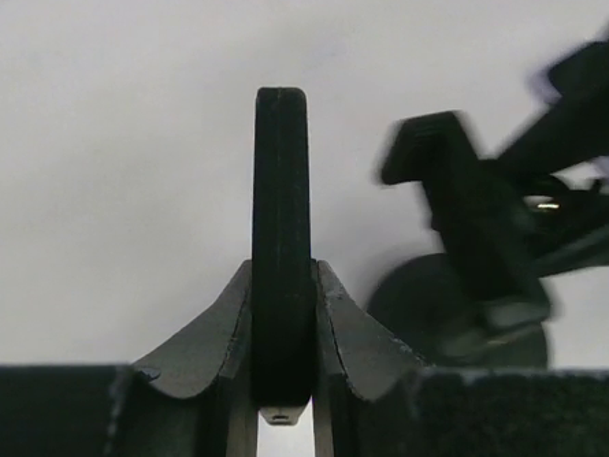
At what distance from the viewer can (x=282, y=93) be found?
124 mm

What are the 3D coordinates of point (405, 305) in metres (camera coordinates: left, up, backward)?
(-0.063, -0.048, -0.338)

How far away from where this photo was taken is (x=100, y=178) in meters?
0.348

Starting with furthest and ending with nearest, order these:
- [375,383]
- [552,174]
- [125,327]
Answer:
[125,327] → [552,174] → [375,383]

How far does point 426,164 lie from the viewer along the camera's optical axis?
0.186 metres

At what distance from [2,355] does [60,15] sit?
0.788 feet

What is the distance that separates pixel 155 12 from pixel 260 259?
346 millimetres

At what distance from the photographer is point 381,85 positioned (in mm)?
401

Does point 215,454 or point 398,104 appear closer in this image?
point 215,454

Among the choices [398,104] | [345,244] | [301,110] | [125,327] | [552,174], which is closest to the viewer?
[301,110]

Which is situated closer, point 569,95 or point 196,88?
point 569,95

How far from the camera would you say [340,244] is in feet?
1.174

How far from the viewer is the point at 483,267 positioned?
164 mm

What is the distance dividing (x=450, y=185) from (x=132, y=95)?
0.271 m

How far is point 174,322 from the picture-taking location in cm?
32.7

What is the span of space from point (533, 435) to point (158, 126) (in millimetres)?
362

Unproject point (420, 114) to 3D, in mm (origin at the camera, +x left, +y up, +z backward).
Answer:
(-86, 85, -398)

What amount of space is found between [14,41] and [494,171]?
0.349m

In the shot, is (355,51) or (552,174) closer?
(552,174)

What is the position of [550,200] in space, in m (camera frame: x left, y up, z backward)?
(-0.083, 0.010, -0.182)

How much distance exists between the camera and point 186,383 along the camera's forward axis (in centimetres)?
6.8

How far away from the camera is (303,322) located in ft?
0.344
